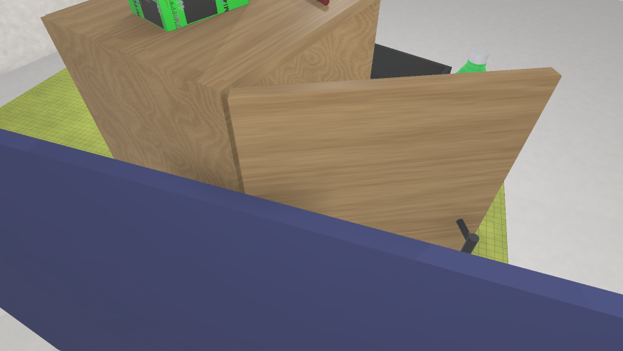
Based on this photo, what's the distance between pixel (524, 164) and pixel (212, 153)? Report lengths in inches.
Answer:
92.6
What's the distance to pixel (212, 153) from the camera position? Report lengths in inches.
Answer:
13.0
Depth estimate for pixel (383, 113), please. Report lengths in inches.
Answer:
11.4
Please compute the straight-line distance between pixel (530, 207) and pixel (201, 1). Report lengths in inches.
Answer:
83.4
i need the depth for pixel (530, 207)
Report lengths in inches.
Answer:
77.8
Any idea how far pixel (161, 179) is from pixel (247, 198)? Report lengths in inches.
Answer:
3.5
